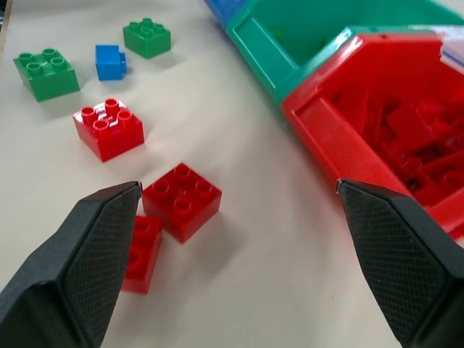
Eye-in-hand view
> Is it false that the blue block at x=110, y=61 sits left of the photo's centre?
no
> Which way would a fan aimed from the red block at x=185, y=201 at the blue block at x=110, y=61 push the air, right or left as seen by the camera?
left
> Which fits the blank to make this false, closer to or farther from: 'the red block at x=185, y=201 is ___ the camera than the blue block at x=110, y=61'?
farther from
> If this photo were flipped upside down, would the red block at x=185, y=201 appear above the blue block at x=110, y=61?
yes
> With equal real widths, which would appear narrower in the image: the blue block at x=110, y=61 or the red block at x=185, y=201?
the blue block
